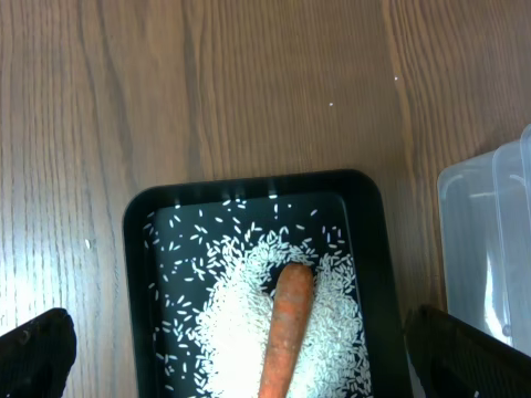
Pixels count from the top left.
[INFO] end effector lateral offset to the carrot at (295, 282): Right 0.043 m.
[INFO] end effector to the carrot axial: 0.140 m.
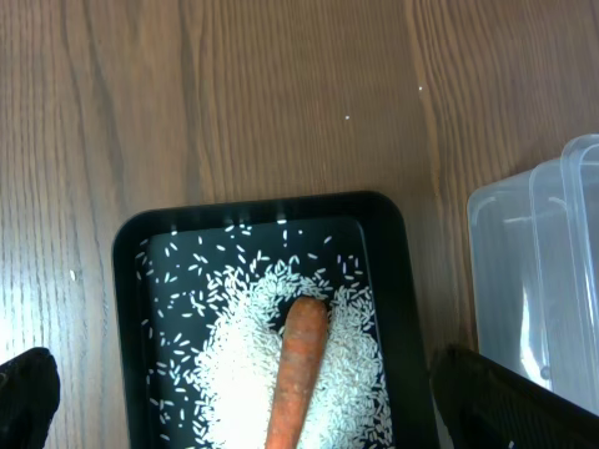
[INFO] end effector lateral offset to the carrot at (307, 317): Right 0.043 m.
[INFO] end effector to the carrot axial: 0.140 m.
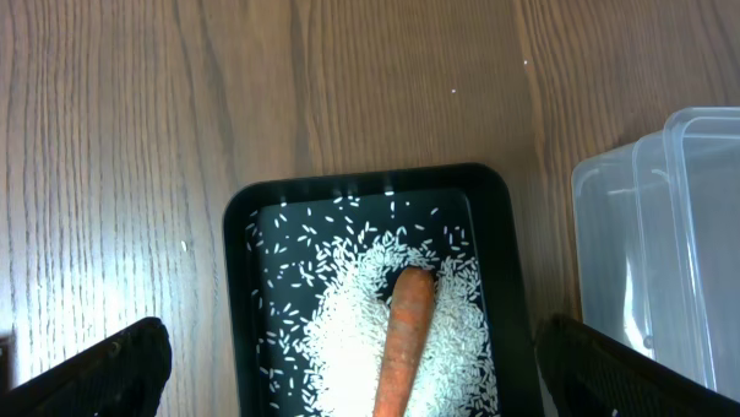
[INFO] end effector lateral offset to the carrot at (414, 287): Right 0.043 m.
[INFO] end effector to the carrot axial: 0.140 m.
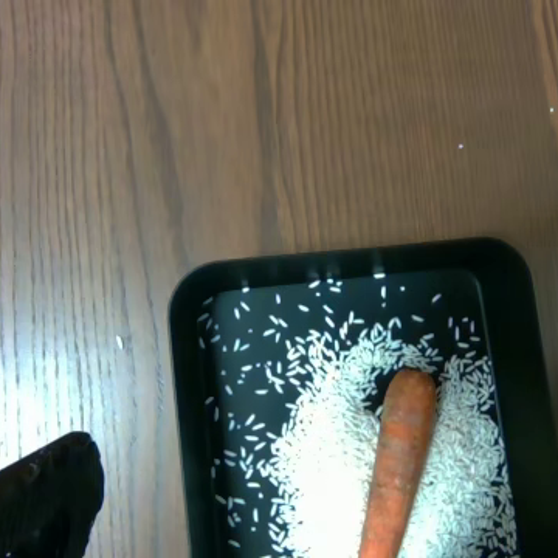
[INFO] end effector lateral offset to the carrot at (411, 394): Right 0.043 m.
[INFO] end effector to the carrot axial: 0.140 m.
